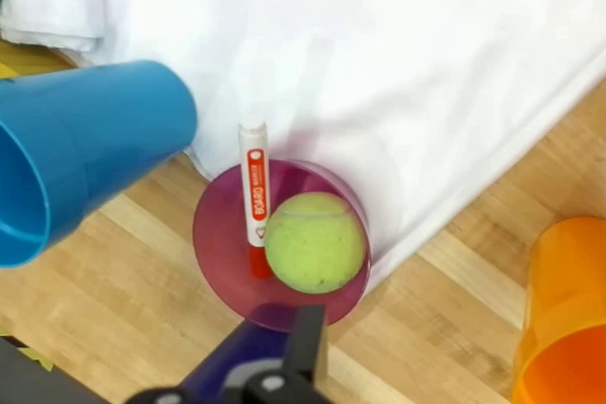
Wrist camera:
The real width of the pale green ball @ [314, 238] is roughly 60 mm.
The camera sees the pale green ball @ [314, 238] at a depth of 334 mm.
